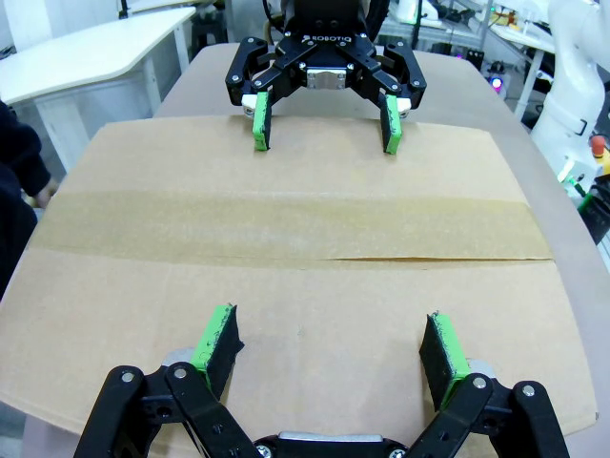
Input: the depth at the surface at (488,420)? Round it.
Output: 9 centimetres
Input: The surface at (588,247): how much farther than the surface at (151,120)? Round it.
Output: 5 centimetres
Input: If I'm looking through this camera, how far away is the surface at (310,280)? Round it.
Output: 16 centimetres
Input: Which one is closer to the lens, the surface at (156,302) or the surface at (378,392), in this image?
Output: the surface at (378,392)
